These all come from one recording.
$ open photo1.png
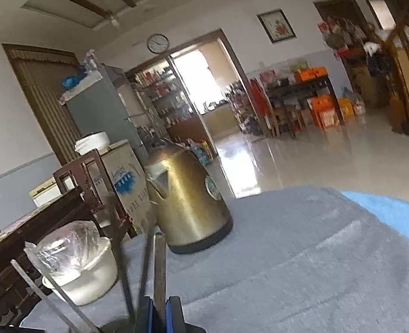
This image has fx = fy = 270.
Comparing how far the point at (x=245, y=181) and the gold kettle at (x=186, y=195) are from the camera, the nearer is the gold kettle at (x=186, y=195).
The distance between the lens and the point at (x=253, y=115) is 16.0 ft.
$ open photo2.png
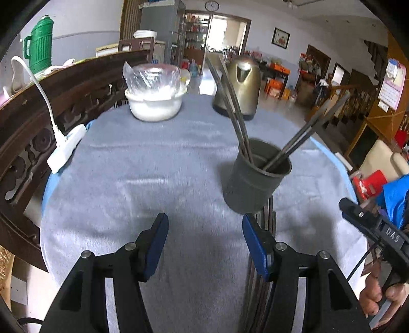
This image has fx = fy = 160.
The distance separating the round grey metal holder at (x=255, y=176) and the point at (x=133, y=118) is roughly 1.4 ft.
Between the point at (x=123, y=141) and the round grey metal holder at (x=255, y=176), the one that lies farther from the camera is the point at (x=123, y=141).
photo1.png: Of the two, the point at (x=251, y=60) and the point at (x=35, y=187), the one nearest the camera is the point at (x=35, y=187).
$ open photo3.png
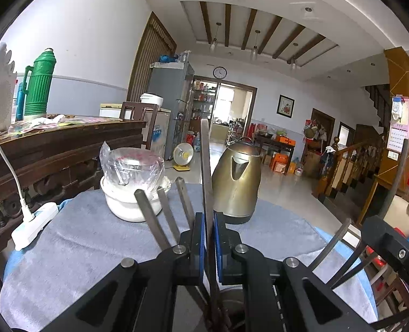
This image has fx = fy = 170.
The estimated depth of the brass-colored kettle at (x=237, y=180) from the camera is 1.4 ft.
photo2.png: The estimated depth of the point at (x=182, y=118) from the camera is 1.6 ft.
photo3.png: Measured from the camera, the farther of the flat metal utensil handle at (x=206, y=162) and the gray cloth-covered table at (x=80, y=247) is the gray cloth-covered table.
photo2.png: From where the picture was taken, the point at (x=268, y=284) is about 0.6 ft away.
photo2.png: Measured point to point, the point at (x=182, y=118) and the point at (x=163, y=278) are 1.5 ft apart.
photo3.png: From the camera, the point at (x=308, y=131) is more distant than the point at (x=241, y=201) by 12.4 ft.
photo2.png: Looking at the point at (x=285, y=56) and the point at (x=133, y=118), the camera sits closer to the point at (x=133, y=118).
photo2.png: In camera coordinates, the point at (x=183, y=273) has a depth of 0.6 ft.
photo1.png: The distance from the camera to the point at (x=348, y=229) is 1.3 ft.
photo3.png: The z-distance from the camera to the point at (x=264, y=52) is 10.7 ft.
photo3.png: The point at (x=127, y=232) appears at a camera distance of 1.1 ft.
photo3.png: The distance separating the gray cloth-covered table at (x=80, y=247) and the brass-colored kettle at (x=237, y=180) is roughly 1.3 ft.
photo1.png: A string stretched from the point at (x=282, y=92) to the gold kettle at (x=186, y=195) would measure 13.1 ft.
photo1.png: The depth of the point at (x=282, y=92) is 13.4 ft.
